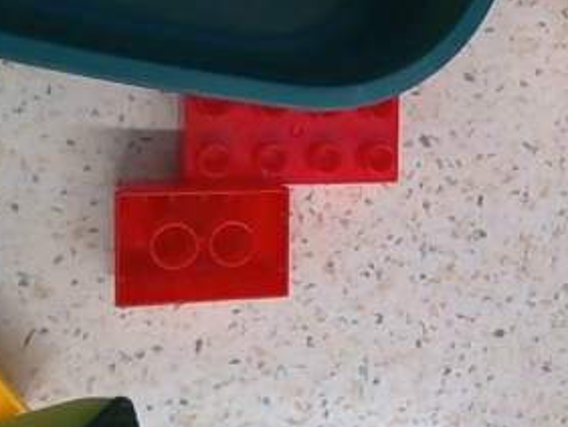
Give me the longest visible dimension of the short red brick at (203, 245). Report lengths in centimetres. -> 4.7
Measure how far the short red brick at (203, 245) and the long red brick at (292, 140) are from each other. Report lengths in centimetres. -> 3.9
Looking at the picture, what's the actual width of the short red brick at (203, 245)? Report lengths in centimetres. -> 3.1
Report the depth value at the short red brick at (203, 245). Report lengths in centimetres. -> 21.8
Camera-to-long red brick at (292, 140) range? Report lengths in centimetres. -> 22.8
